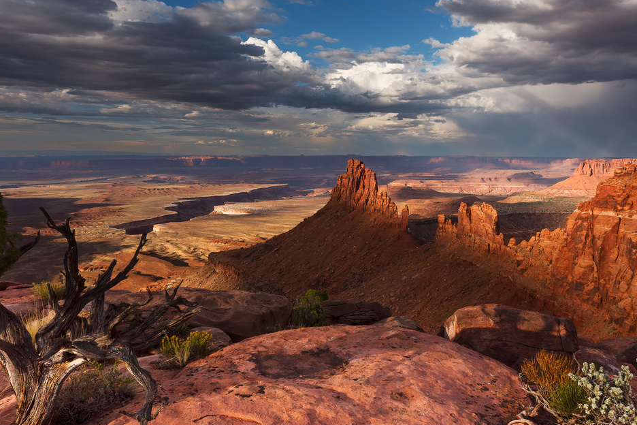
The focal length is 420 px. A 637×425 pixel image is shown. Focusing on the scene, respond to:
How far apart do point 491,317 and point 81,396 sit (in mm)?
10907

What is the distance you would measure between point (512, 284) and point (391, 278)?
39.5 feet

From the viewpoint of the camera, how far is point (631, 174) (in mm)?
37002

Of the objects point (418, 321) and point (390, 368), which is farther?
point (418, 321)

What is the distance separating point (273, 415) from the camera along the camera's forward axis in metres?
6.54

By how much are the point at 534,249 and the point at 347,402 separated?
32.5 metres

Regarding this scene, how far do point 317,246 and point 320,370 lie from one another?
47780mm

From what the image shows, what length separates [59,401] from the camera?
22.5ft

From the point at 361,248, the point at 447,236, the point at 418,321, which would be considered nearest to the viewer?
the point at 418,321

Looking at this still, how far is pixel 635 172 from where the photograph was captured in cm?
3670

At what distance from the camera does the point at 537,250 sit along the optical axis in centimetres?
3496

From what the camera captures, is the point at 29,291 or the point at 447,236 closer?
the point at 29,291

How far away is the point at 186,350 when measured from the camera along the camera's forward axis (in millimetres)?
9549

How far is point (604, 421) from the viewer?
6.46 m

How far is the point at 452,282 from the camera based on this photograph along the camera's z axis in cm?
3677

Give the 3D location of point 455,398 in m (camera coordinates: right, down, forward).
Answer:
(2.41, 3.35, 7.79)

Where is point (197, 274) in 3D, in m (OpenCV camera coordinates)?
(-17.95, 9.08, 59.56)

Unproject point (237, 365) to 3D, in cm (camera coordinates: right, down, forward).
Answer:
(-179, 330, 888)

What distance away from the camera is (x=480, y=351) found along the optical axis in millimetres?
11867

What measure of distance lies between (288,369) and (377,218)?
47.7m

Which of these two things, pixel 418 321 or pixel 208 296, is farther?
pixel 418 321

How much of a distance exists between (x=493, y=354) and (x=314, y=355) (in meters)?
5.11

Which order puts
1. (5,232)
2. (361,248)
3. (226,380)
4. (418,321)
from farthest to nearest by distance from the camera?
(361,248) → (418,321) → (226,380) → (5,232)
